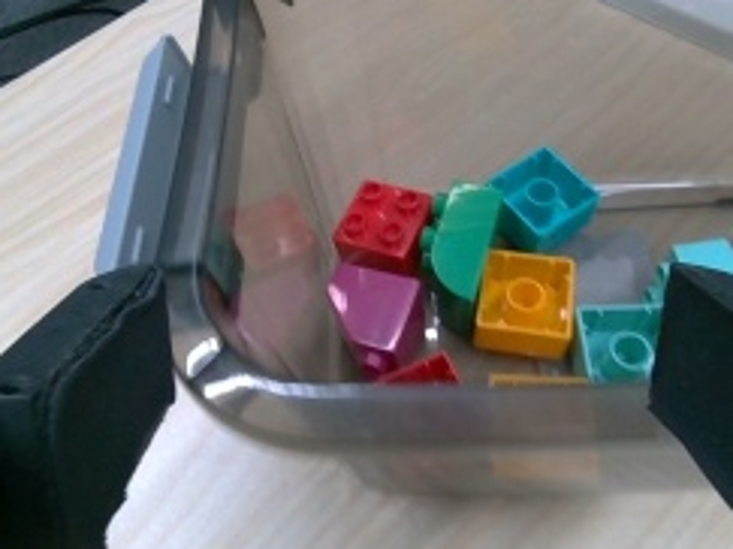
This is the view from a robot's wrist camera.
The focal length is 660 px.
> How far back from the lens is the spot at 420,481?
Around 22.4 cm.
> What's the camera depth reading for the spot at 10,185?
It's 31.9 cm away.
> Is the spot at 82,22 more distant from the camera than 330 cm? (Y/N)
N
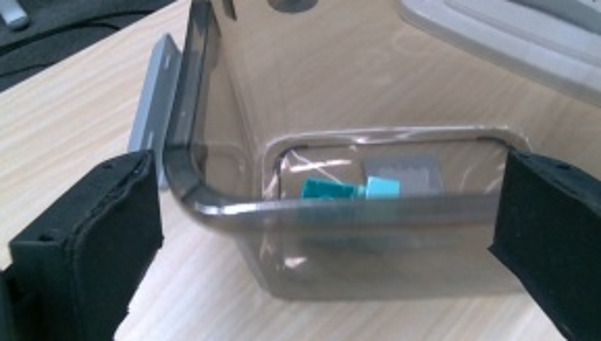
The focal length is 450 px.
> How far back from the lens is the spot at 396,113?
Around 32.9 cm.
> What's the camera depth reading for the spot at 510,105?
It's 32.4 cm away.
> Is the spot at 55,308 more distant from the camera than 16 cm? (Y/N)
N
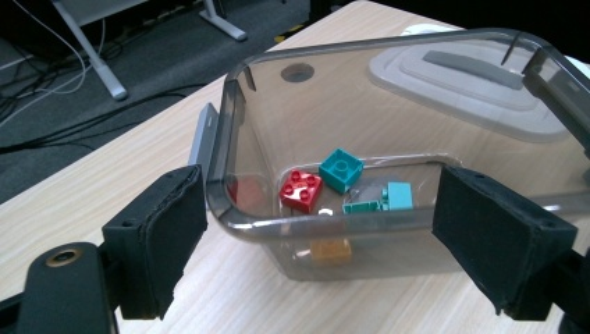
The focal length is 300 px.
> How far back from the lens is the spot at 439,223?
Around 9.7 cm.
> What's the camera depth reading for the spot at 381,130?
It's 30.3 cm away.
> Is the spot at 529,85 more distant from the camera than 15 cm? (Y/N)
Y
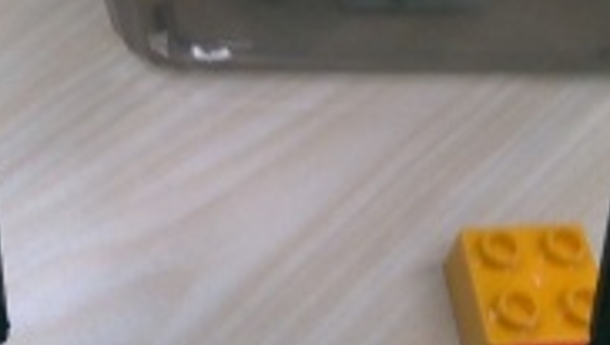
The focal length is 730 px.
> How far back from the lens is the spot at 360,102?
Around 23.7 cm.
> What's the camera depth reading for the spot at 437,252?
It's 20.7 cm away.
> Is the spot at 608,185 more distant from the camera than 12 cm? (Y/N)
Y
